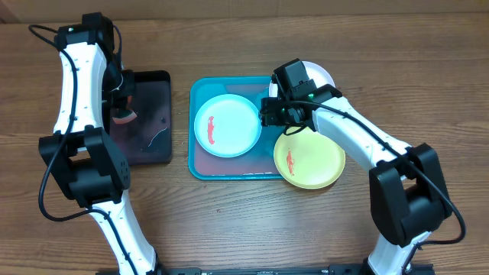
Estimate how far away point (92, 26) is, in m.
0.610
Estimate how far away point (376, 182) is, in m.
0.466
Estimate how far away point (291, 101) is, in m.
0.738
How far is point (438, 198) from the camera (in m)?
0.477
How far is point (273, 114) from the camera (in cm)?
79.9
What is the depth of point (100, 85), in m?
0.592
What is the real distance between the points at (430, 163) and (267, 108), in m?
0.396
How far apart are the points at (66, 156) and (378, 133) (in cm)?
48.4
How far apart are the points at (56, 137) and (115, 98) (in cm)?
27.9
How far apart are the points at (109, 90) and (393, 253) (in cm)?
62.6
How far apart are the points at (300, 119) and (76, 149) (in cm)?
38.3
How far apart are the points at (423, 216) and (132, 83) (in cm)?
62.4
